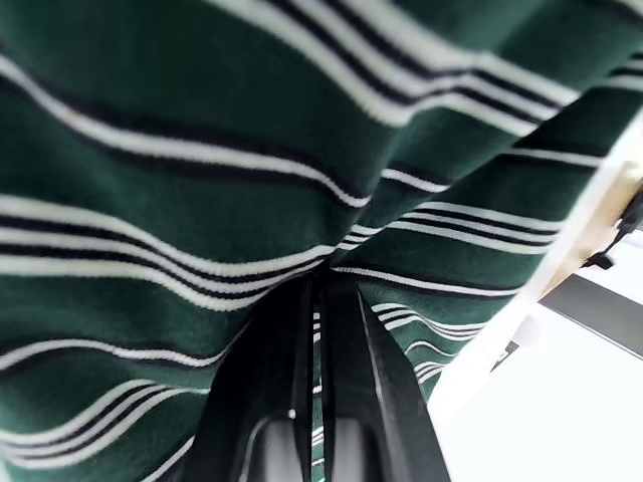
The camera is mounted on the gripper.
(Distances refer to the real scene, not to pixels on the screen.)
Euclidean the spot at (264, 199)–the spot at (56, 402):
6 cm
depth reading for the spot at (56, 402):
6 cm
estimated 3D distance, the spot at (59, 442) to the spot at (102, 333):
3 cm
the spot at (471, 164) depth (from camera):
7 cm
